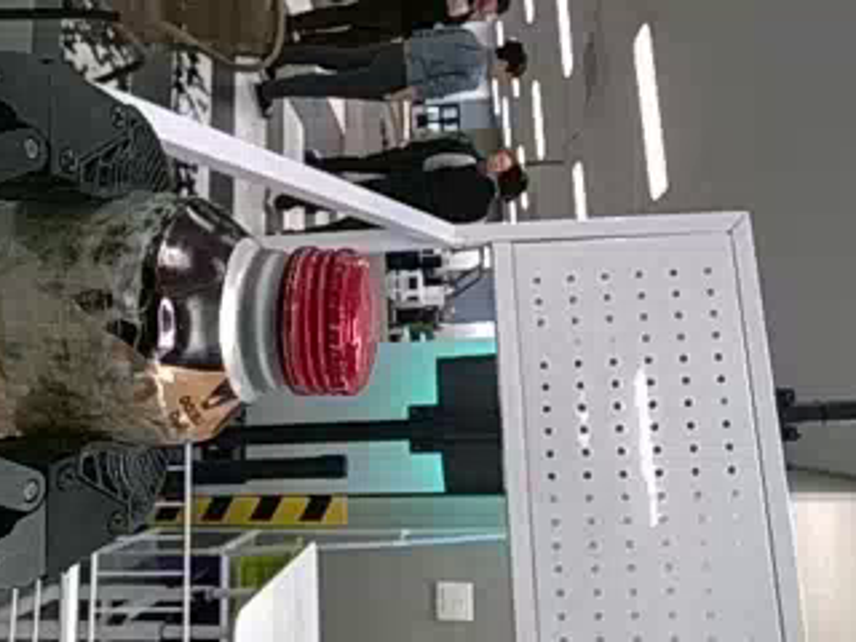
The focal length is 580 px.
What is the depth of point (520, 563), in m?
0.405
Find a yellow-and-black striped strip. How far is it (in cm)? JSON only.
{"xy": [268, 512], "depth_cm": 201.5}
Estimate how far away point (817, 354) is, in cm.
227.7
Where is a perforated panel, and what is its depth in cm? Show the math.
Location: (640, 522)
Endpoints: (503, 448), (777, 427)
Span in pixels = sqrt((777 - 503)^2 + (448 - 427)^2) = 275 px
Real span: about 19.1 cm
Depth = focal length * real span / span in pixels = 580 * 19.1 / 275 = 40.3 cm
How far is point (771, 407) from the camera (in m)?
0.402
